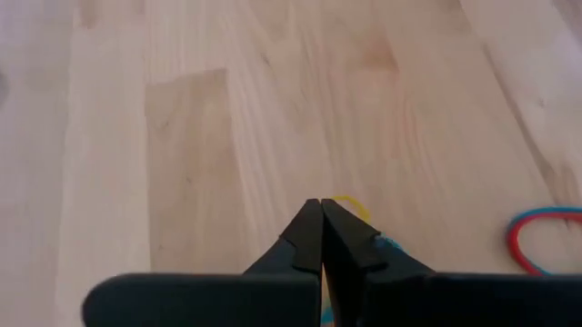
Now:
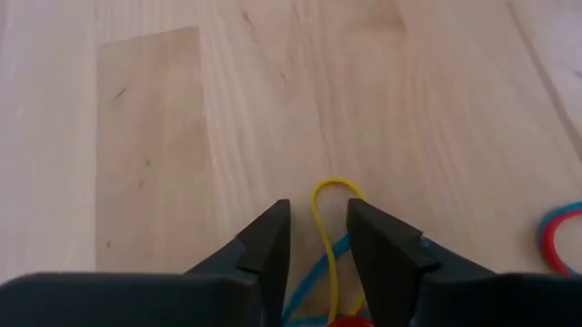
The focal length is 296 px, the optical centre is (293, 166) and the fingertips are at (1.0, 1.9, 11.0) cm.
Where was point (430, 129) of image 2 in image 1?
[418, 151]
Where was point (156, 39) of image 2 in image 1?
[193, 79]
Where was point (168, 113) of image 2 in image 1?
[204, 141]
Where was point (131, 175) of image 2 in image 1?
[176, 192]
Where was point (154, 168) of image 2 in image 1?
[194, 185]
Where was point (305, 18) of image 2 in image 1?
[314, 60]
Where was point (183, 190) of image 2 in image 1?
[218, 203]
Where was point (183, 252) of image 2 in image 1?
[221, 254]
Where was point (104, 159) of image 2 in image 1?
[154, 179]
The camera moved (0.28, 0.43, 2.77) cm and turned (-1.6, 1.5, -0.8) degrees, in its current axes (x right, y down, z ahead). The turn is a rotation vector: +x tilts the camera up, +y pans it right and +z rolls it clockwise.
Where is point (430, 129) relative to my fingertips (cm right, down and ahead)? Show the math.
In image 1: (418, 151)
Lens distortion: small
Without the rotation = (418, 151) rotated by (1.6, -1.5, 0.8) degrees = (409, 145)
Parallax in x = 409 - 430 = -21 px
Pixels from centre = 409 - 293 = 116 px
Depth = (focal length * move right - pixels from centre * move ahead) / parallax = (296 * 0.28 - 116 * 2.77) / (-21) = (82.88 - 321.32) / (-21) = -238.44 / (-21) = 11.4 cm
Right of the camera = (x - centre x) * depth / focal length = (430 - 293) * 11.4 / 296 = 5.3 cm
Down from the camera = (y - centre y) * depth / focal length = (129 - 166) * 11.4 / 296 = -1.4 cm
Offset = (right, down, depth) - fingertips = (5.3, -1.4, 11.4) - (1.0, 1.9, 11.0) = (4.3, -3.3, 0.4) cm
Between the fingers? no
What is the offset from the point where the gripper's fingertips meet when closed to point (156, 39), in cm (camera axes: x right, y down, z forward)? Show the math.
In image 1: (193, 79)
Lens distortion: small
Without the rotation = (193, 79) rotated by (1.6, -1.5, 0.8) degrees = (185, 68)
Parallax in x = 185 - 156 = 29 px
Pixels from centre = 185 - 293 = -108 px
Depth = (focal length * move right - pixels from centre * move ahead) / parallax = (296 * 0.28 - (-108) * 2.77) / 29 = (82.88 - (-299.16)) / 29 = 382.04 / 29 = 13.2 cm
Right of the camera = (x - centre x) * depth / focal length = (156 - 293) * 13.2 / 296 = -6.1 cm
Down from the camera = (y - centre y) * depth / focal length = (39 - 166) * 13.2 / 296 = -5.7 cm
Offset = (right, down, depth) - fingertips = (-6.1, -5.7, 13.2) - (1.0, 1.9, 11.0) = (-7.1, -7.6, 2.2) cm
Between the fingers? no
